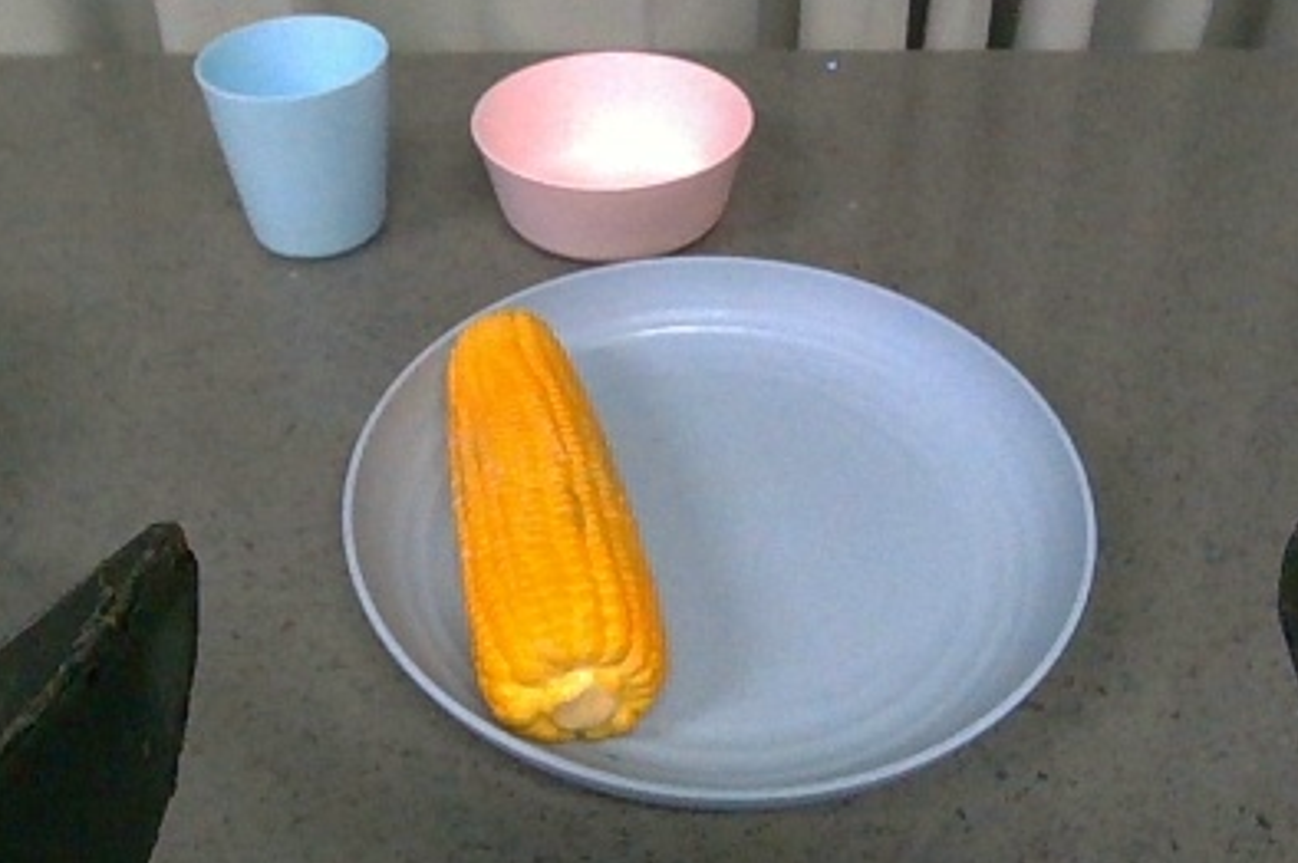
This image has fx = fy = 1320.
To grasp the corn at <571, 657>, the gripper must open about 0.05 m.
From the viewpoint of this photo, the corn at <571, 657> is 0.33 m away.
